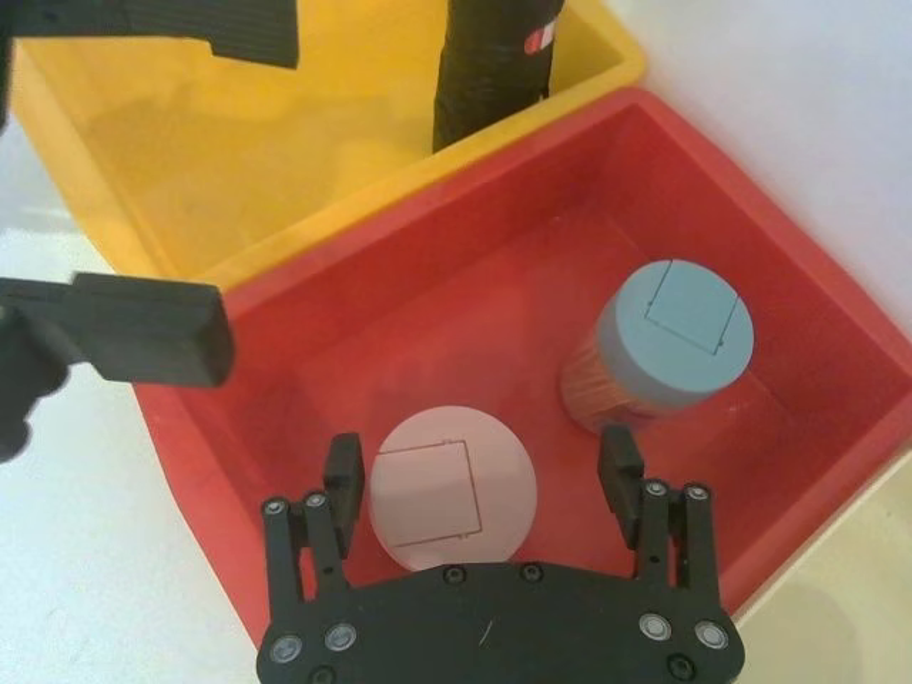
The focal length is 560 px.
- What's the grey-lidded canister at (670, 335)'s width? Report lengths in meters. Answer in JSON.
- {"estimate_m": 0.046}
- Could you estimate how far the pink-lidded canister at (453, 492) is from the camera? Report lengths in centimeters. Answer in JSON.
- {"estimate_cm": 16.1}
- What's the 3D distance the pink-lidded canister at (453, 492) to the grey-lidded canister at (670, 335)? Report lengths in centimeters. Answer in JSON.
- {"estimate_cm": 8.9}
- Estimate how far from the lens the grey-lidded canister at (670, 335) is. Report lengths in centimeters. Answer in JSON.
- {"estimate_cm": 18.6}
